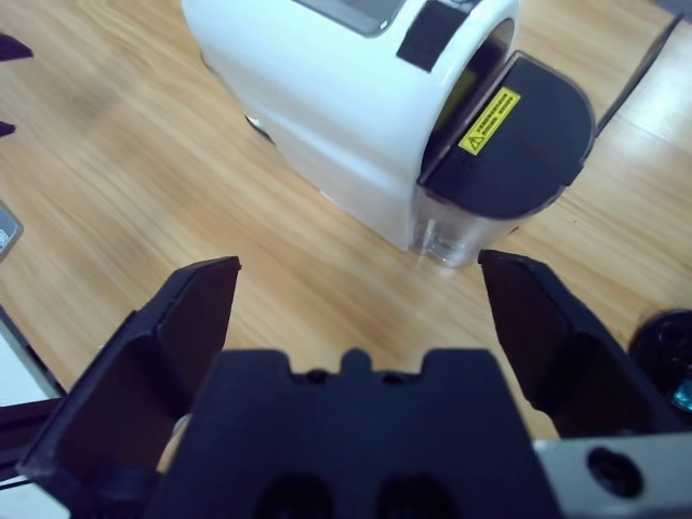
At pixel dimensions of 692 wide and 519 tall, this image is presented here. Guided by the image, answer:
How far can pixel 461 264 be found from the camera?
0.339 metres

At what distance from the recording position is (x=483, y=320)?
0.332 metres

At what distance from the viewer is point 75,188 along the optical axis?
0.436 m

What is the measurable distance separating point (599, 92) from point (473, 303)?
0.279 meters

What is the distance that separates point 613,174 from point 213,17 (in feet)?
1.287

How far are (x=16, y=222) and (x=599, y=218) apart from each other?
2.416ft

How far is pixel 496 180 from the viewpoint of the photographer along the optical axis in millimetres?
184

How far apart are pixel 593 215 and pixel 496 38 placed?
235mm

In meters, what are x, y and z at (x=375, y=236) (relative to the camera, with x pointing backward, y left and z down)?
(-0.365, -0.023, -0.044)

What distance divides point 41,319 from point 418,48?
533 millimetres

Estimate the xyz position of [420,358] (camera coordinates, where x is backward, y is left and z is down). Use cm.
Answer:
(-33.3, -6.7, 8.7)

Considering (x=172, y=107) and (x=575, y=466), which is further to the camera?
(x=172, y=107)

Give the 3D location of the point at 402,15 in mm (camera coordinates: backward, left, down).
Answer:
(-148, -22, -121)

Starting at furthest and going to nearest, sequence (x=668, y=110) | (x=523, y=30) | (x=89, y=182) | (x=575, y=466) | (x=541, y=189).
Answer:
(x=89, y=182) → (x=523, y=30) → (x=668, y=110) → (x=541, y=189) → (x=575, y=466)

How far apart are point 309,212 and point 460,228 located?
21.1 cm

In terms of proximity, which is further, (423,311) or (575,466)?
(423,311)

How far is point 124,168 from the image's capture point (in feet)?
1.408

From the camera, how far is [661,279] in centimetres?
31.4

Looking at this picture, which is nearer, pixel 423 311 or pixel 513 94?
pixel 513 94

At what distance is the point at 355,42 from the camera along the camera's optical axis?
0.157 meters

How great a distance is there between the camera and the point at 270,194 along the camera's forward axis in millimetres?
392

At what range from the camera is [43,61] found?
491 millimetres

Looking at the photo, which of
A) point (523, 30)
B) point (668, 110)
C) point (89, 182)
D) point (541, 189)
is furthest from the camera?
point (89, 182)
